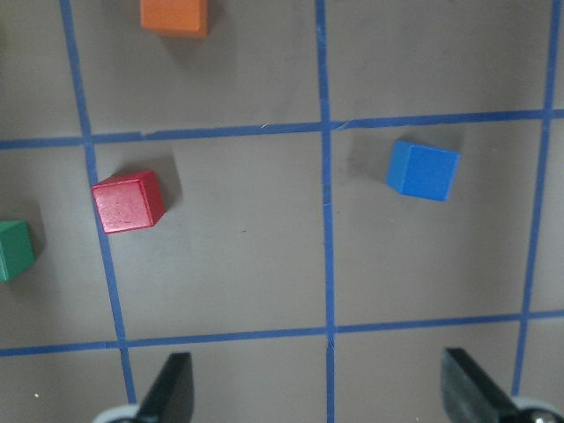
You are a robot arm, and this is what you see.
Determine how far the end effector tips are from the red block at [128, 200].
I'd put it at 29.1 cm.
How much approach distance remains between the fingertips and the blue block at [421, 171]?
About 24.7 cm.
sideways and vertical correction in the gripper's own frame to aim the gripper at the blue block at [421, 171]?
Shift 12.1 cm right and 7.0 cm up.
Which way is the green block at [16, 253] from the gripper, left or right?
Left.
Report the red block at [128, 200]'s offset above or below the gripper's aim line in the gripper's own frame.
Move 4.2 cm up.
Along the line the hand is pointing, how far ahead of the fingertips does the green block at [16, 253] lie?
About 26.0 cm, forward only.
